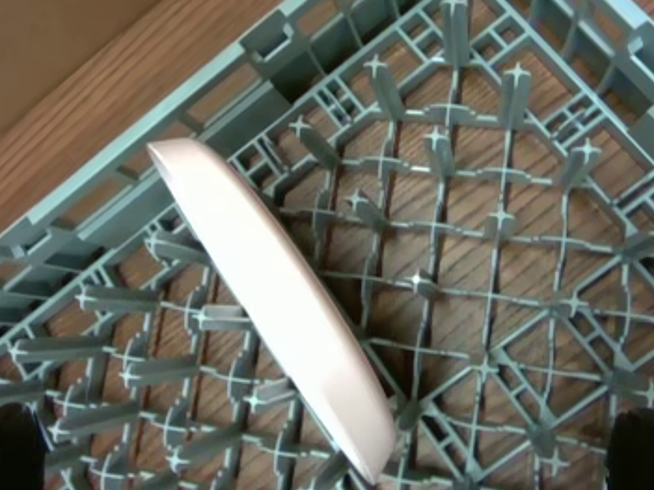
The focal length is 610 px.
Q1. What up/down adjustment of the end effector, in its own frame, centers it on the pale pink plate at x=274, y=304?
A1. down: 4.0 cm

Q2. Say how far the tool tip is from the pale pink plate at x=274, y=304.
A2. 10.9 cm

